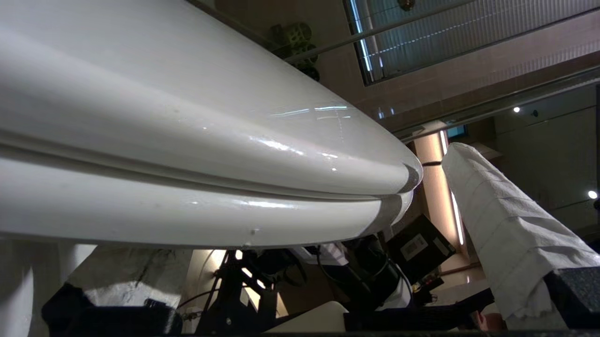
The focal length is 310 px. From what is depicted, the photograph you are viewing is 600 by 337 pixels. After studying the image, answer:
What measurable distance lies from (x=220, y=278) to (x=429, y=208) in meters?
1.441

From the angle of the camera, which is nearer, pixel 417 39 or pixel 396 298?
pixel 396 298

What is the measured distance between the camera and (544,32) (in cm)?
149.0

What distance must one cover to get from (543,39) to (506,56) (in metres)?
0.185

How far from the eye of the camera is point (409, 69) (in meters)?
1.559

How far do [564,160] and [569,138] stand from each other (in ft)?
0.549

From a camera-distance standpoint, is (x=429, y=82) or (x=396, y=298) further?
(x=429, y=82)

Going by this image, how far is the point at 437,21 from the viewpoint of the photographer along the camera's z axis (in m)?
1.485

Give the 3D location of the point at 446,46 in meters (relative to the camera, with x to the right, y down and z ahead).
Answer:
(0.734, -0.651, 1.533)

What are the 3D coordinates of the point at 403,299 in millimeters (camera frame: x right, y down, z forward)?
(225, 276, 669)

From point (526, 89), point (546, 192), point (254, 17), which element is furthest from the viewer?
point (546, 192)

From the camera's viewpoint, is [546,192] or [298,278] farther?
[546,192]

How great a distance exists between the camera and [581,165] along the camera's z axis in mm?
2082

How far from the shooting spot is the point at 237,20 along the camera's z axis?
1.424 metres

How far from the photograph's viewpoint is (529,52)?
1.501 m

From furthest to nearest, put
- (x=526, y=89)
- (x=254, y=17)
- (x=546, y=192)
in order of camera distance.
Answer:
(x=546, y=192), (x=254, y=17), (x=526, y=89)

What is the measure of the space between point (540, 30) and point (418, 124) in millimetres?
983

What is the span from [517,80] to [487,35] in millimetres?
540

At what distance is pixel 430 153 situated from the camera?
1.607 meters

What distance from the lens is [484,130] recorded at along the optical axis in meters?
2.705

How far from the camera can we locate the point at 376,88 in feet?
5.089

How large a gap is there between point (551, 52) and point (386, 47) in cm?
80.6

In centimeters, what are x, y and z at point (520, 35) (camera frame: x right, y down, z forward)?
(109.4, -69.8, 151.1)
